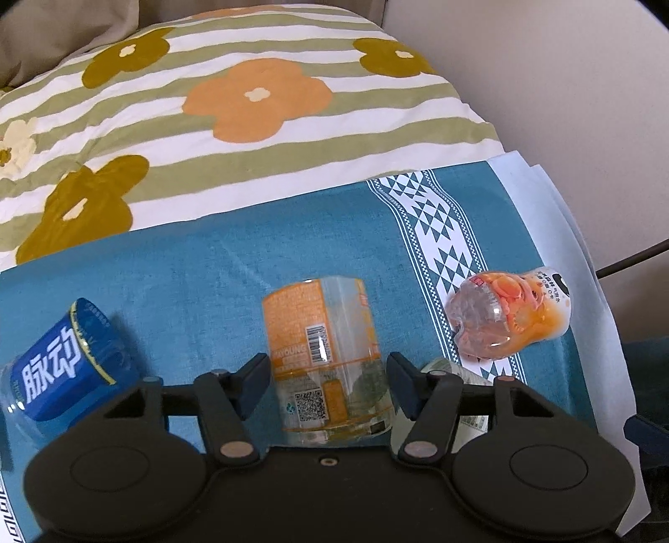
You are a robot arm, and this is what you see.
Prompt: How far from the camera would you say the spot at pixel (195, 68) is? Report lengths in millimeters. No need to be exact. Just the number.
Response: 526

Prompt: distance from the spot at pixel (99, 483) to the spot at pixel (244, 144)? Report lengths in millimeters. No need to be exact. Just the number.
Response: 535

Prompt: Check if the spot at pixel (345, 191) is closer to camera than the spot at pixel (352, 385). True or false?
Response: false

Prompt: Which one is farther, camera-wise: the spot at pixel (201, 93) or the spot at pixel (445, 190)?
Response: spot at pixel (201, 93)

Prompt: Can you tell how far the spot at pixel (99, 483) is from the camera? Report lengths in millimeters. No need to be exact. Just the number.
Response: 40

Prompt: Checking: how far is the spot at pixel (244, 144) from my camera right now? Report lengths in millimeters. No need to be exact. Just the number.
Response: 480

